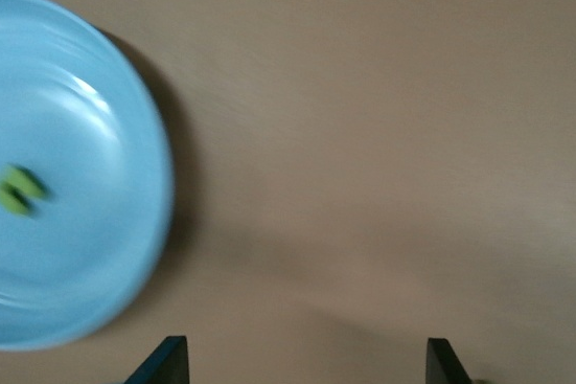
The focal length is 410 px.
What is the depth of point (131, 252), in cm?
23.3
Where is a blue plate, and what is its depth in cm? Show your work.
Location: (88, 194)
Edge pixels: (84, 21), (84, 335)
Apparent size = 335 - 21 = 314 px
True size: about 17.3 cm
Distance from the camera = focal length * true size / apparent size = 410 * 17.3 / 314 = 22.6 cm
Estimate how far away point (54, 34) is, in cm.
22.1
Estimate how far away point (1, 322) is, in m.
0.240
